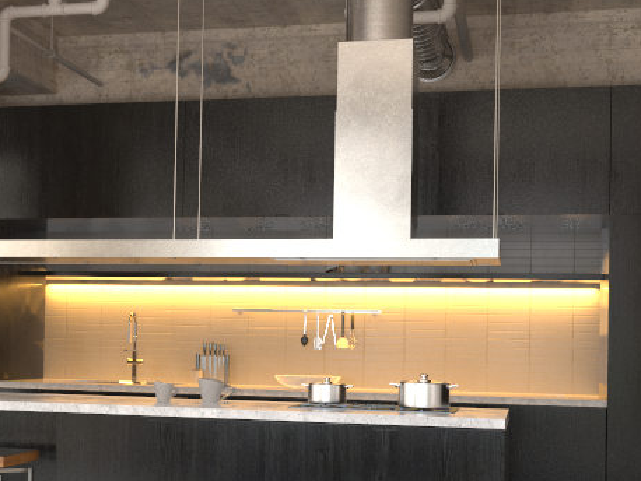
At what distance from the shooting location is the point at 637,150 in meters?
8.45

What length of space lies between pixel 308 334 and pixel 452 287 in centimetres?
116

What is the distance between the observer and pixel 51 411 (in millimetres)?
6075

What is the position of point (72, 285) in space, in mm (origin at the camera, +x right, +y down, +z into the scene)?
(-2039, 370, 10062)

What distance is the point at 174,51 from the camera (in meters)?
10.1

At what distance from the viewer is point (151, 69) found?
10117 millimetres

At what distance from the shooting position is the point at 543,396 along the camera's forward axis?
8.81m

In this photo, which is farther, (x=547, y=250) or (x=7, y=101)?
(x=7, y=101)

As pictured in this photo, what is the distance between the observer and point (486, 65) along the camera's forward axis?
9692 millimetres

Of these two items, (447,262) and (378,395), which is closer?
(447,262)

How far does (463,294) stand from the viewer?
955 centimetres

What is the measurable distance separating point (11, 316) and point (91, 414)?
3579mm

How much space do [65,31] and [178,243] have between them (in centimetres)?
442

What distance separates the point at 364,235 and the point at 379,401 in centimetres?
264

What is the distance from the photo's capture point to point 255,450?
19.3 ft

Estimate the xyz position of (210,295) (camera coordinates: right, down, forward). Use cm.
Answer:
(-88, 44, 987)

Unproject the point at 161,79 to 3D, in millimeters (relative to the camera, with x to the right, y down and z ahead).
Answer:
(-1292, -1312, 10099)

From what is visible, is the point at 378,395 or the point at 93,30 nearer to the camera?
the point at 378,395

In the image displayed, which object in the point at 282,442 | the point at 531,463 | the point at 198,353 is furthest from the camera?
the point at 198,353

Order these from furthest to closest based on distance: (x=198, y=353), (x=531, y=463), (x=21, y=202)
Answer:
1. (x=198, y=353)
2. (x=21, y=202)
3. (x=531, y=463)

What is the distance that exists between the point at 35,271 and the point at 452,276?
3.25 meters

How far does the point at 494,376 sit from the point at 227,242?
3.82 meters

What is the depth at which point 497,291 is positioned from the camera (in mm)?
9511
